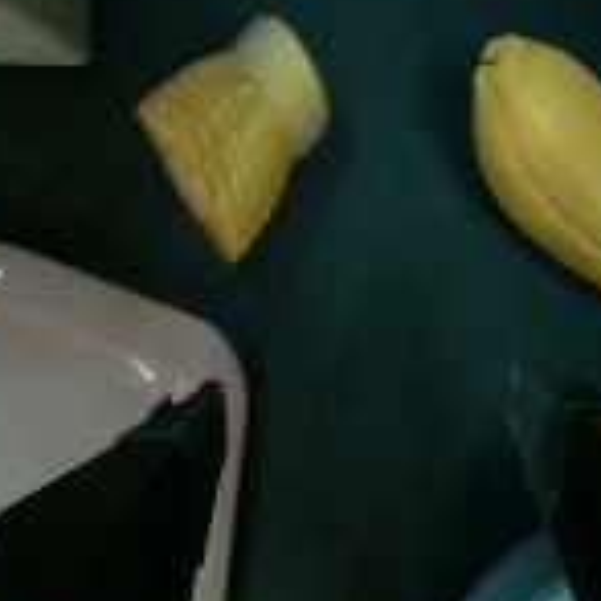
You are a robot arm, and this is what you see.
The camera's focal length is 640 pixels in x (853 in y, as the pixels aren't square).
Along the viewing direction, how far away is the spot at pixel (590,26)?
1) 32.8 cm 2) 20.8 cm
2
How far would I have to move to get from the spot at pixel (545,22) to the spot at pixel (439,100) in a straight line?
1) 16.4 cm 2) 8.3 cm 3) 4.2 cm
3
Depth reading at the spot at pixel (386,300)?
1) 44.1 cm 2) 20.4 cm
2
Depth to the spot at pixel (455,570), please.
1) 6.7 cm 2) 20.2 cm 3) 35.1 cm 4) 11.6 cm
2
What's the camera's distance to the spot at pixel (439,100)?
1) 20.6 cm 2) 29.7 cm
1
How far does the spot at pixel (439,529) lie from the point of view of this shot?
1) 32.8 cm 2) 20.2 cm
2
